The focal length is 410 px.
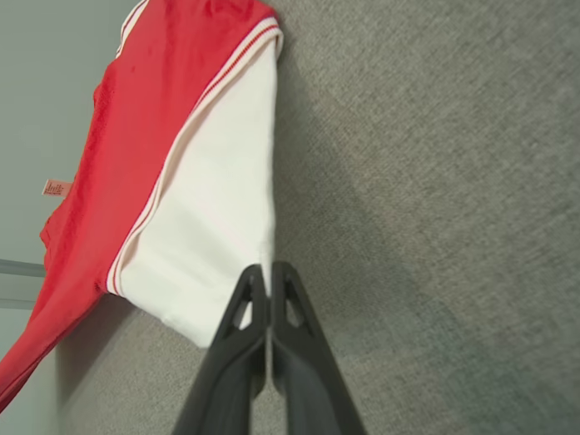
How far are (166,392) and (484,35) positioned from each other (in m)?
0.232

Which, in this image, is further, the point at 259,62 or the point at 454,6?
the point at 259,62

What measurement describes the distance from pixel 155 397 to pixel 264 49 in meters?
0.212

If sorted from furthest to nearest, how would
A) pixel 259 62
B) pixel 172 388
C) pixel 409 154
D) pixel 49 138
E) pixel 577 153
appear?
1. pixel 49 138
2. pixel 172 388
3. pixel 259 62
4. pixel 409 154
5. pixel 577 153

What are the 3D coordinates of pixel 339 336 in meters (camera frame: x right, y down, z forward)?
(0.017, 0.042, 0.144)

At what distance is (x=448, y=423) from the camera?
11.8 centimetres

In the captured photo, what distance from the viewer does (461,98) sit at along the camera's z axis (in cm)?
11.8

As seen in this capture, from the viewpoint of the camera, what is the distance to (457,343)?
116mm

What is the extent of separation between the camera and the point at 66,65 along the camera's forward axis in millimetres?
723

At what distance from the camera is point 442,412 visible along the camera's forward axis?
11.9cm

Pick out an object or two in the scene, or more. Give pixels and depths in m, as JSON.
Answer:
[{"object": "sleeve", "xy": [211, 219], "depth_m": 0.164}]

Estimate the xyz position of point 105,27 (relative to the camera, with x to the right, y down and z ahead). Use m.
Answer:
(-0.316, -0.327, 0.695)

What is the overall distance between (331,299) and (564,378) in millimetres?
69

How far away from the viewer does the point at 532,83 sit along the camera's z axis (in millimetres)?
106

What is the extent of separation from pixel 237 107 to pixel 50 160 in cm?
85.6

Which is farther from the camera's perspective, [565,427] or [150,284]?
[150,284]

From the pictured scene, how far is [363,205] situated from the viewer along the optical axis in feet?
0.456

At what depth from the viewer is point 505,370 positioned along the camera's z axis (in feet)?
0.354
